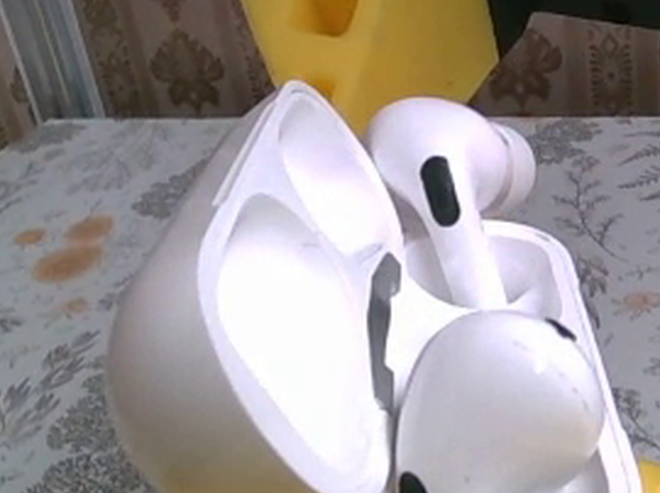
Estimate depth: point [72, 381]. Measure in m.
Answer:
0.487 m
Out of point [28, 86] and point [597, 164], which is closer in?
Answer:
point [597, 164]
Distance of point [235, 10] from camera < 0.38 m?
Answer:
no
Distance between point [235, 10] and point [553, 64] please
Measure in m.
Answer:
0.260 m
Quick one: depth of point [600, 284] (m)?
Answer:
0.470 m
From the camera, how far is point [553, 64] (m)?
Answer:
0.692 m
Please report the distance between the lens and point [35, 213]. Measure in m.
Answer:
0.667 m
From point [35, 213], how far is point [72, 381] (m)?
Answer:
0.212 m
